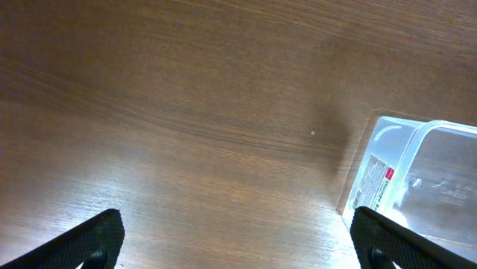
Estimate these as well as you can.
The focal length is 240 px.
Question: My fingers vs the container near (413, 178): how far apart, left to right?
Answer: It comes to 249 millimeters right.

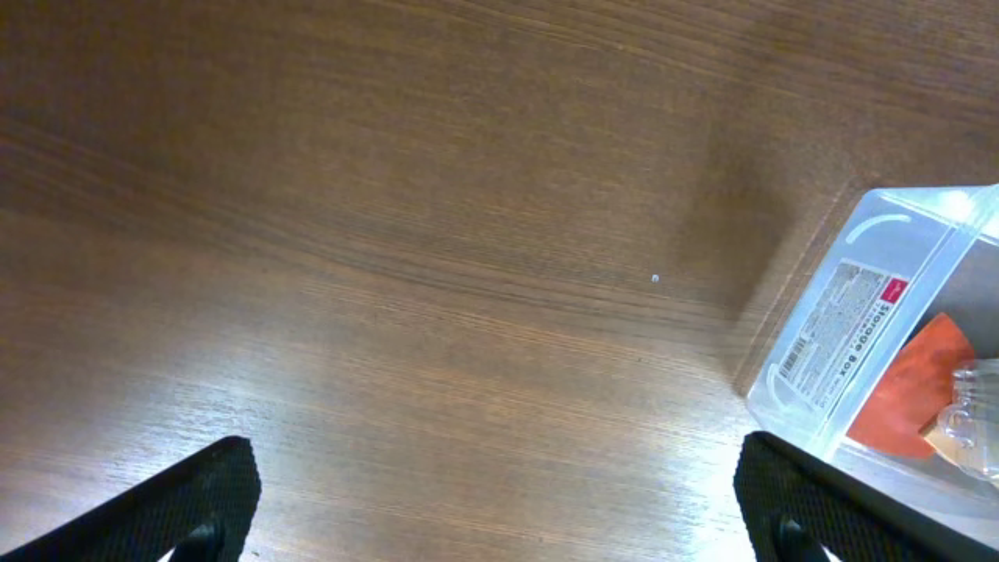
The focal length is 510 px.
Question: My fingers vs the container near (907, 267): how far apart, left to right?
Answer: It comes to 199 millimeters right.

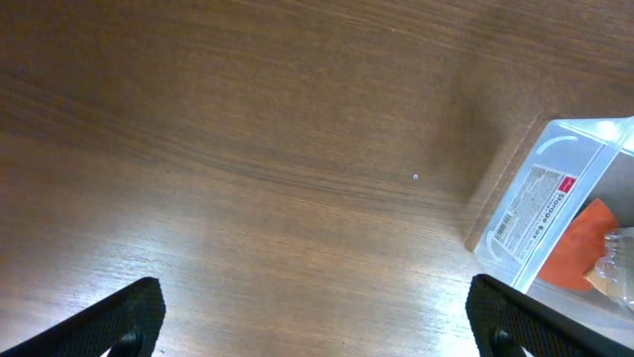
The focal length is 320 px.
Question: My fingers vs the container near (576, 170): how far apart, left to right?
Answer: It comes to 199 millimeters right.

